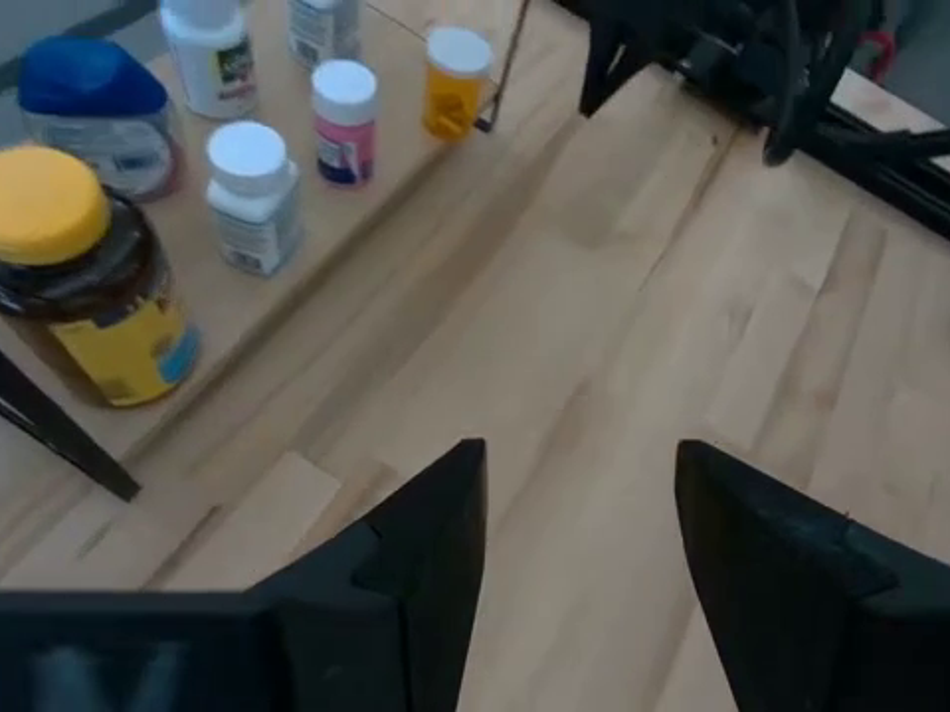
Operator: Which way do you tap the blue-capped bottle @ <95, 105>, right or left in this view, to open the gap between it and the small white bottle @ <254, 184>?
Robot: left
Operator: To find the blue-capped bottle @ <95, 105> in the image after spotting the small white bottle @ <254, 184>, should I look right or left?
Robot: left
